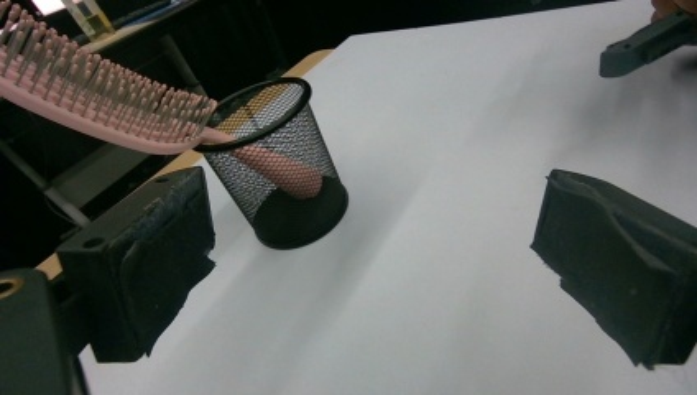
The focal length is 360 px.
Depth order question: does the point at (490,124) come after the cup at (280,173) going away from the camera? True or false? true
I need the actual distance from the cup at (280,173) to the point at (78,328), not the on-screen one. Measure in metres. 0.172 metres
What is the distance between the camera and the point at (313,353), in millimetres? 201 millimetres
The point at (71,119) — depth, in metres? 0.158 metres
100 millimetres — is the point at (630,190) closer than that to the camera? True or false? false
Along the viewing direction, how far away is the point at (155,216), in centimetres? 7.3 centimetres
